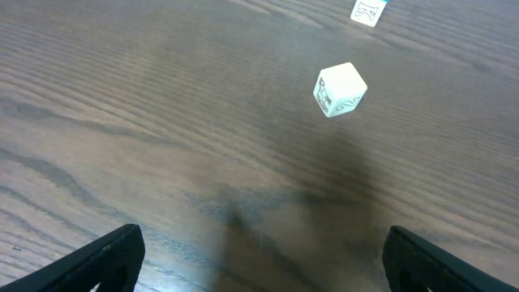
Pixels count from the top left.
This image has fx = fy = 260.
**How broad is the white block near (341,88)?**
4.0 cm

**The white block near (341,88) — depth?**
20.8 cm

